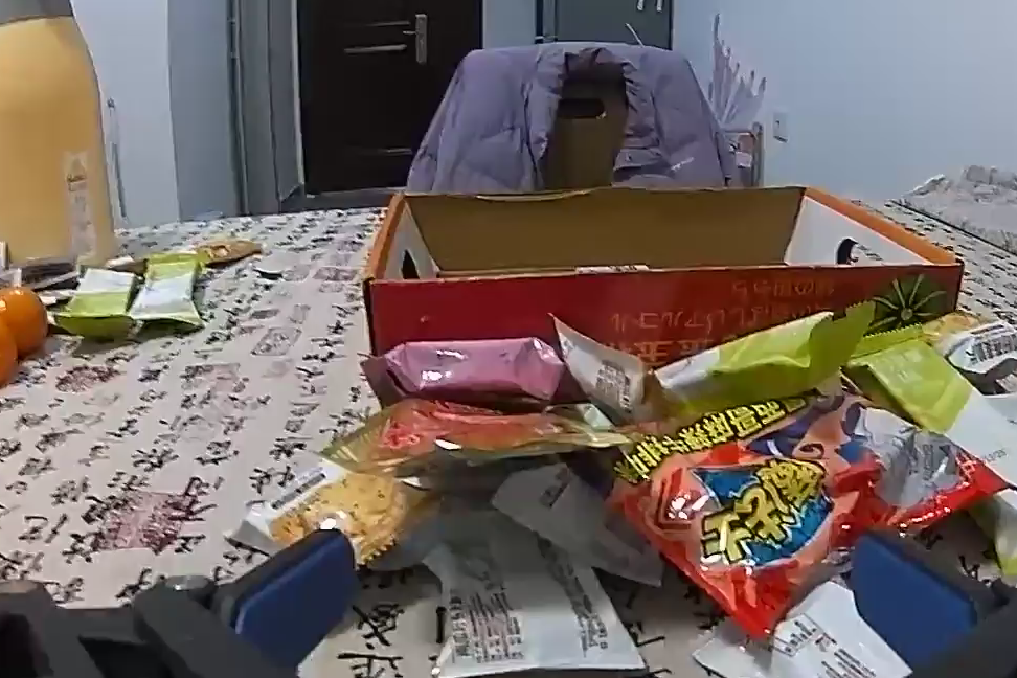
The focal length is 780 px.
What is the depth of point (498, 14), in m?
4.587
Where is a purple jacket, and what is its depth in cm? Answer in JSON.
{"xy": [487, 139], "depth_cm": 135.6}
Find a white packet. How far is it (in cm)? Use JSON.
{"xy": [545, 498], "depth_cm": 25.9}
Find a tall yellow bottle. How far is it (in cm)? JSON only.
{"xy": [39, 139], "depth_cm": 54.0}
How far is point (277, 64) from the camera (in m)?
4.114
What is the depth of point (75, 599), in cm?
23.0
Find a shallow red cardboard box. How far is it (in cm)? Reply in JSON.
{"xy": [661, 276], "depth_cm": 37.7}
